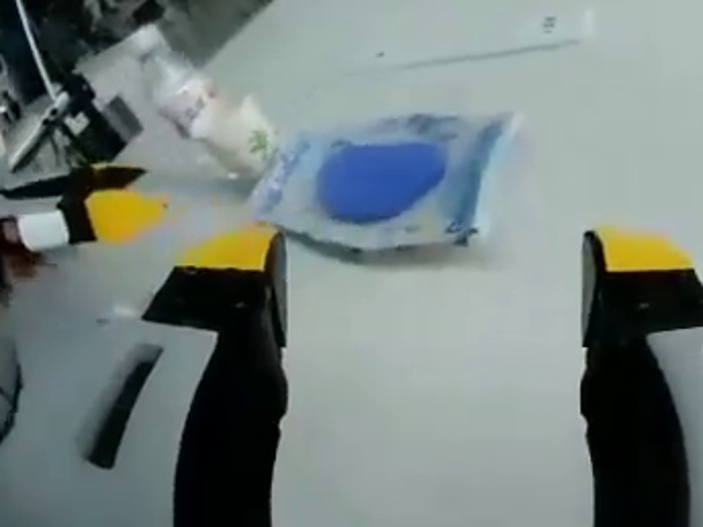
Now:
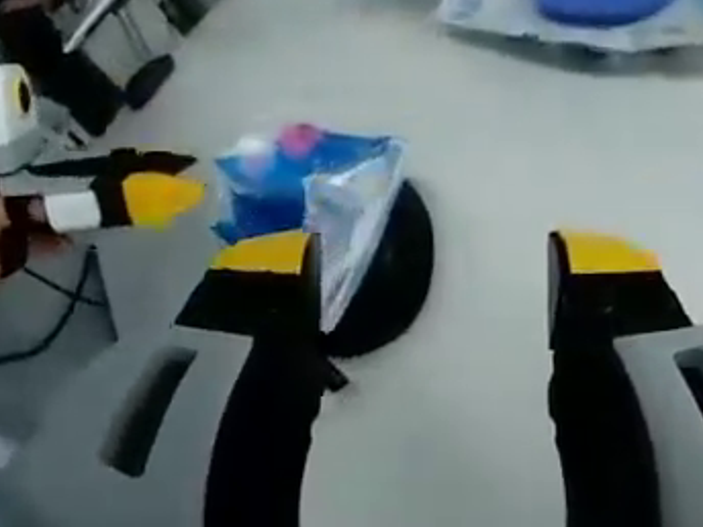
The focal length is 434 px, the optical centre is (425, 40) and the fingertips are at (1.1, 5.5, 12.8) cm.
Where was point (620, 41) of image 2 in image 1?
[370, 240]
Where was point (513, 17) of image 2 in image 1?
[303, 211]
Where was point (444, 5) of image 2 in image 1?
[254, 198]
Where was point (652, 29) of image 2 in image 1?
[399, 227]
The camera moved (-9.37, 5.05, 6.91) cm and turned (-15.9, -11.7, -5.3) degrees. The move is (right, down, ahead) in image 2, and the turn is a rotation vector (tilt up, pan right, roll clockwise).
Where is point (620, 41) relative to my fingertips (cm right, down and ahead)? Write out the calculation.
Same point in image 1: (370, 240)
Lens distortion: too large to triangulate
Estimated depth ~ 21.7 cm
Right of the camera ~ 10.5 cm
Down from the camera ~ 0.1 cm
Offset = (right, down, depth) - fingertips = (10.5, 0.1, 21.7) - (1.1, 5.5, 12.8) = (9.4, -5.4, 8.9) cm
Between the fingers? no
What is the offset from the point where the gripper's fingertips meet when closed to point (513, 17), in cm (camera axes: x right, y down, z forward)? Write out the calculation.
Same point in image 1: (303, 211)
Lens distortion: too large to triangulate
Estimated depth ~ 27.5 cm
Right of the camera = (x - centre x) * depth / focal length = (513 - 425) * 27.5 / 434 = 5.6 cm
Down from the camera = (y - centre y) * depth / focal length = (17 - 40) * 27.5 / 434 = -1.5 cm
Offset = (right, down, depth) - fingertips = (5.6, -1.5, 27.5) - (1.1, 5.5, 12.8) = (4.5, -7.0, 14.7) cm
Between the fingers? no
